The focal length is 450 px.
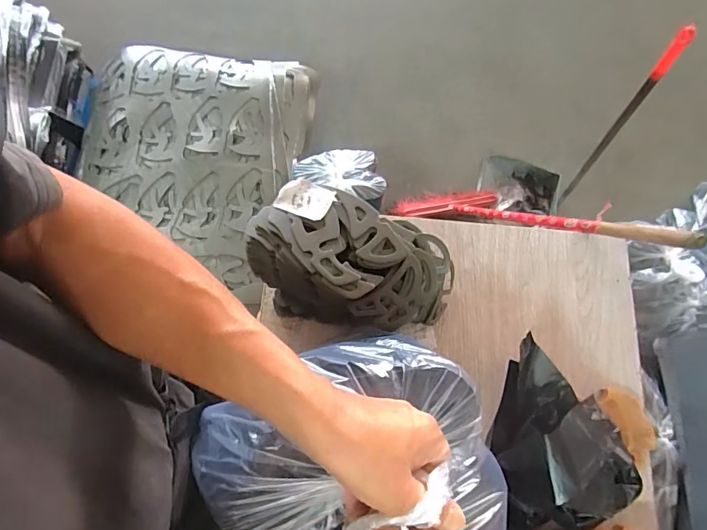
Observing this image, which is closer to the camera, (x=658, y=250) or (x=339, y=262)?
(x=339, y=262)

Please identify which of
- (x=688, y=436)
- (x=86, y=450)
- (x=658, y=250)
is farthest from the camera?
(x=658, y=250)

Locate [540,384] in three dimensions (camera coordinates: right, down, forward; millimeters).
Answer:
(233, 148, 566)

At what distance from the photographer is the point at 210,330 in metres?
0.30

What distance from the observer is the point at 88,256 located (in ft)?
0.90

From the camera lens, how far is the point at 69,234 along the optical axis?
27.0 centimetres

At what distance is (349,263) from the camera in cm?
54.7

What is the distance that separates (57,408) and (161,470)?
15.1 centimetres

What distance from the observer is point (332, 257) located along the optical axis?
53.7 cm

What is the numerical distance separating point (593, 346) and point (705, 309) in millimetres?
743

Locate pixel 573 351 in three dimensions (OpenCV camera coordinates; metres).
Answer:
(0.328, 0.128, 0.676)

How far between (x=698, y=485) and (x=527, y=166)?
3.310ft

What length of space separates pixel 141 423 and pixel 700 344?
1334mm

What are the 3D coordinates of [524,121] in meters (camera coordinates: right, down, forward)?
(0.594, -0.500, 1.566)

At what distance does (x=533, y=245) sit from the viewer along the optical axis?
2.412 feet

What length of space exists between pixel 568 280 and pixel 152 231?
2.065ft

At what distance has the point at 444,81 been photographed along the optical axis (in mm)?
1674

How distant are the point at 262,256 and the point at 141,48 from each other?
130.1cm

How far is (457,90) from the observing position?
5.444ft

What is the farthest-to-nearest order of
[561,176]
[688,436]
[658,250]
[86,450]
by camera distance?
[561,176], [658,250], [688,436], [86,450]

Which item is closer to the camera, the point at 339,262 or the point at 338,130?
the point at 339,262

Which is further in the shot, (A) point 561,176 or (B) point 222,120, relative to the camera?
(A) point 561,176

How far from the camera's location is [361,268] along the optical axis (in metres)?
0.54
